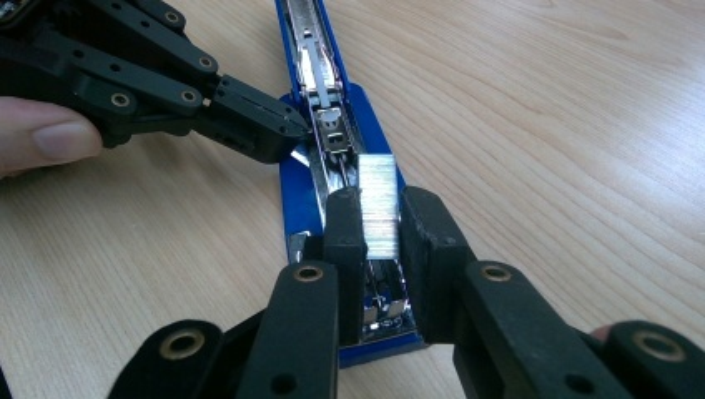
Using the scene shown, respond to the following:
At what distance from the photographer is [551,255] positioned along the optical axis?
15.2cm

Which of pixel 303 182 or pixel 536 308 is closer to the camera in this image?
pixel 536 308

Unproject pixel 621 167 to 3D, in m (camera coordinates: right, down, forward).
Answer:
(0.131, -0.016, 0.173)

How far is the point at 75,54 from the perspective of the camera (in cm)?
11.3

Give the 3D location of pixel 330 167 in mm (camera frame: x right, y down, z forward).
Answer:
(-8, -13, 143)

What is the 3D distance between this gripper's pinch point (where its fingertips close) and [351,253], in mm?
39

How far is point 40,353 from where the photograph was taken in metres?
0.136

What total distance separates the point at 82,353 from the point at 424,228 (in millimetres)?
141

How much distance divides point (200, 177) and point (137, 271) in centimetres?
5.2

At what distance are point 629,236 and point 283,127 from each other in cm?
15.5

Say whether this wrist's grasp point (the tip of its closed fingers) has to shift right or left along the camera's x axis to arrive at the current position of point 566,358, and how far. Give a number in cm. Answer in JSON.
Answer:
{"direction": "right", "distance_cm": 2.1}

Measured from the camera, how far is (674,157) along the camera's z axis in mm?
176

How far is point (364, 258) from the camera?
0.079 meters

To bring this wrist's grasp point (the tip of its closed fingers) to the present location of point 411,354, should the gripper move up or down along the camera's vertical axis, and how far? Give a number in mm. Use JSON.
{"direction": "down", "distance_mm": 49}

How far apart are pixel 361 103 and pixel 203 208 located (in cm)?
9.3

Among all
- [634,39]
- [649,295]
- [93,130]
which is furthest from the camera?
[634,39]

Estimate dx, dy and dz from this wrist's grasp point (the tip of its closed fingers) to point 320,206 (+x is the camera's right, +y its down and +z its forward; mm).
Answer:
(-21, -6, 30)

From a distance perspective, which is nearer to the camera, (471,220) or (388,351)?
(388,351)

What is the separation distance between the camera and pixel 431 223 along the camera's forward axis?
81 mm

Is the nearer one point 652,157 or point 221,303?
point 221,303

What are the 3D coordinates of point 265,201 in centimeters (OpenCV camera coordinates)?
(-4.0, 0.1, 16.9)

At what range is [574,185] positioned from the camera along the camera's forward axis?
0.554 ft

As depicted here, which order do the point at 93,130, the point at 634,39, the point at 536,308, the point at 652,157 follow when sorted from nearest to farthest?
the point at 536,308, the point at 93,130, the point at 652,157, the point at 634,39

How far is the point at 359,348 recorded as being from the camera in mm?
127

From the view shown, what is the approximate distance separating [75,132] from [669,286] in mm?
223

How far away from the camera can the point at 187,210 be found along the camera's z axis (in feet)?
0.551

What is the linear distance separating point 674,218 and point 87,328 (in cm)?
25.1
